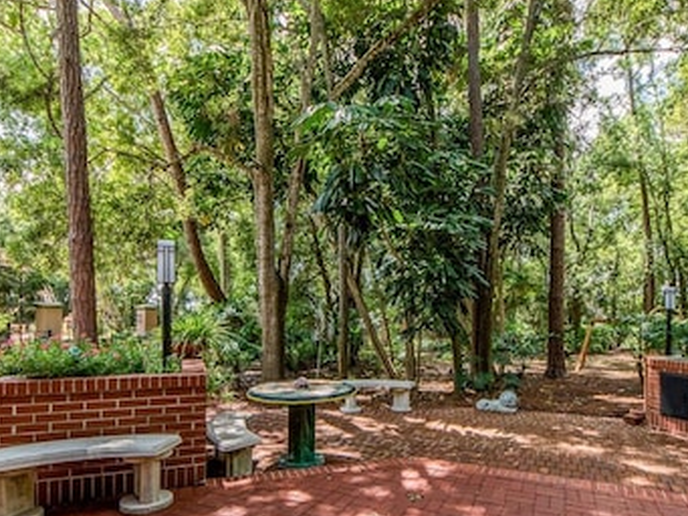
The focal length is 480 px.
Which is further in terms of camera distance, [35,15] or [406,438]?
[35,15]

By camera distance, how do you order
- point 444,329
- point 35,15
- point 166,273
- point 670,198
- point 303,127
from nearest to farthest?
point 166,273 → point 303,127 → point 444,329 → point 35,15 → point 670,198

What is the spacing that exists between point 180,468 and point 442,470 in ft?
7.37

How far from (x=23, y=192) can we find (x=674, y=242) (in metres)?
18.6

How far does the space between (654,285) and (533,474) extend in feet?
51.0

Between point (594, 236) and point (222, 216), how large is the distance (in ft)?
45.1

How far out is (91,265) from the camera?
714 cm

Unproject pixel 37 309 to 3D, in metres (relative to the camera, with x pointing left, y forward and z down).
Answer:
(10.70, 17.52, 1.97)

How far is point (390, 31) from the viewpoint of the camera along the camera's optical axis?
864cm

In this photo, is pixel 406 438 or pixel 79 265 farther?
pixel 79 265

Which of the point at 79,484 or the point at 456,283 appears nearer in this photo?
the point at 79,484

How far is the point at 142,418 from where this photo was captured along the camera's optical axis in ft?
12.1

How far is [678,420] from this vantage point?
541 cm

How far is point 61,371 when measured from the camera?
144 inches

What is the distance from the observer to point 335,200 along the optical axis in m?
7.40

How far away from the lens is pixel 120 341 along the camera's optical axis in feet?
14.7

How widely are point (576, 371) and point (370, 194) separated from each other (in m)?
7.69

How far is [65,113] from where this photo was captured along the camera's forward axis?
23.9ft

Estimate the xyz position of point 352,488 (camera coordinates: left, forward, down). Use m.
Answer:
(-0.08, 3.72, 1.90)

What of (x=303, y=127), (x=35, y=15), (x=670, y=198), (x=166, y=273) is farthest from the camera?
(x=670, y=198)

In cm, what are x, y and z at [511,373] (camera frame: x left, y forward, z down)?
(-364, 989, 255)

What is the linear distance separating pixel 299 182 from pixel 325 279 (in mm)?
3415

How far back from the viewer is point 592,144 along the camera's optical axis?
44.8 ft
